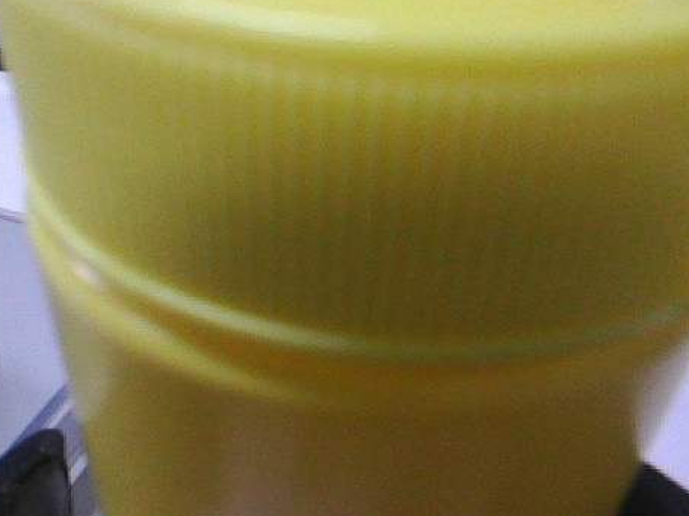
The estimated depth of the surface at (67, 355) from the camera is 0.161 m.
Weighing the surface at (322, 403) against the surface at (115, 272) for camera distance, the nearer is the surface at (322, 403).
The camera is separated from the surface at (475, 485) by 0.116 m.
Relative to the camera, the surface at (558, 216) sits at a depth of 0.131 m.
Looking through the camera, the surface at (262, 497) is about 0.120 m away.
The distance from the camera to the surface at (315, 127) is 0.132 m.
Measured in 3D, the distance from the surface at (558, 216) to the surface at (315, 127) is 0.045 m.
